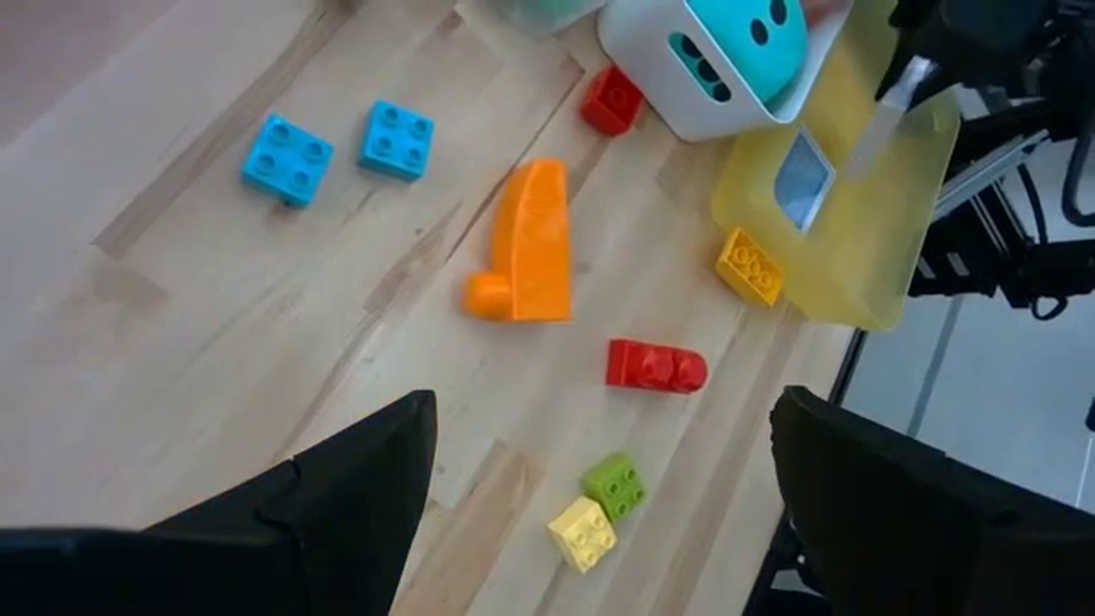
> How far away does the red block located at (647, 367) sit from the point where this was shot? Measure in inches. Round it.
14 inches
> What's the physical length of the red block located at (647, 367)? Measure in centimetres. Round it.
7 centimetres
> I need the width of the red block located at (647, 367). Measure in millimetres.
28 millimetres
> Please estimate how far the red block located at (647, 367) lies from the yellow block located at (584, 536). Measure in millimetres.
113 millimetres
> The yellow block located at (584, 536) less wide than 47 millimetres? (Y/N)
Y
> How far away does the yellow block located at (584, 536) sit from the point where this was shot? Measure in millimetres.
345 millimetres
